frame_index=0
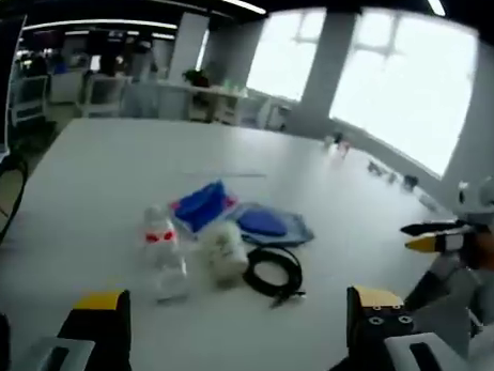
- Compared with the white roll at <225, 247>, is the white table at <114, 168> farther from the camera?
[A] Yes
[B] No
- A
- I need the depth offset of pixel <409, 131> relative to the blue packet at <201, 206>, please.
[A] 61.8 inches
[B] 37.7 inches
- A
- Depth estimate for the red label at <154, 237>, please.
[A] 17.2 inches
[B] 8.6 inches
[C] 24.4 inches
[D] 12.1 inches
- D
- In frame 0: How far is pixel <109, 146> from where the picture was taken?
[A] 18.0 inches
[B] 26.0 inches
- B
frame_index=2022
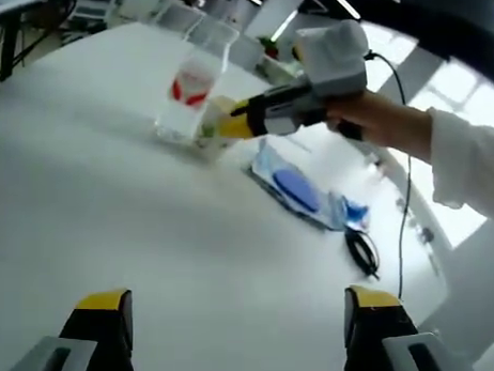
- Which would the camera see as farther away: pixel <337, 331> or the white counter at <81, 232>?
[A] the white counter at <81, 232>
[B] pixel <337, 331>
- B
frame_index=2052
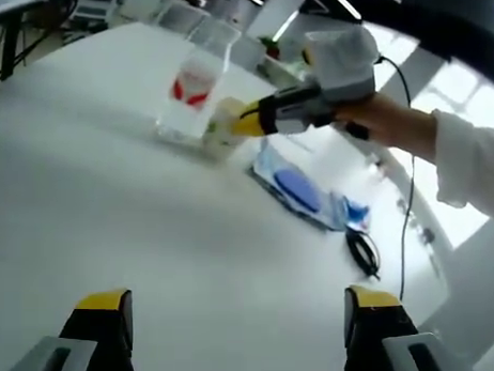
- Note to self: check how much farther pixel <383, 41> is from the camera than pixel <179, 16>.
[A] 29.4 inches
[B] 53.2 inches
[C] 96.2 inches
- B
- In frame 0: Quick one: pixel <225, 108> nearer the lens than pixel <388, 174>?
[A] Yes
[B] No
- B
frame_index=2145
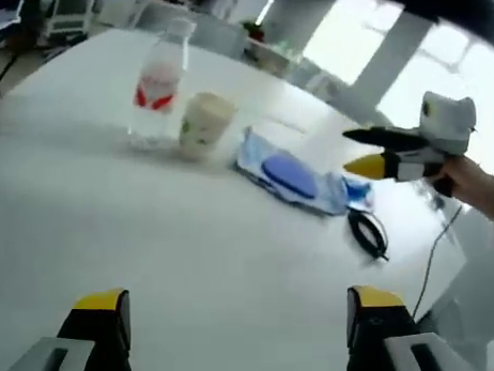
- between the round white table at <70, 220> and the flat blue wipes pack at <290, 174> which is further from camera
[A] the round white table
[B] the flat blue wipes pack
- B
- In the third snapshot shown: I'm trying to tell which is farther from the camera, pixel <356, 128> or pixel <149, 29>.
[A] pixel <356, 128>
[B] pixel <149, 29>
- B
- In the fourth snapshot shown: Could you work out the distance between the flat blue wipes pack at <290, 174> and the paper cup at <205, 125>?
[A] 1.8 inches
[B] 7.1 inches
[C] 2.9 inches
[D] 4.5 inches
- B
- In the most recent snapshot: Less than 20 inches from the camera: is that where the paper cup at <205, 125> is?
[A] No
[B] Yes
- B
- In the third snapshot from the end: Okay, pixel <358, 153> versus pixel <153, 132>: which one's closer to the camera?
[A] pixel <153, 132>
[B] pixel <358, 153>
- A
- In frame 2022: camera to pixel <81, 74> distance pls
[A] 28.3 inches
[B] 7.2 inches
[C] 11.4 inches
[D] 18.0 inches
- C
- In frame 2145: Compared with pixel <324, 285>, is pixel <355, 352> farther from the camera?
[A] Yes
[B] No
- B
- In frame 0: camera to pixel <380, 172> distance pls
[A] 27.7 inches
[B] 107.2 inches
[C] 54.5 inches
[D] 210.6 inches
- C
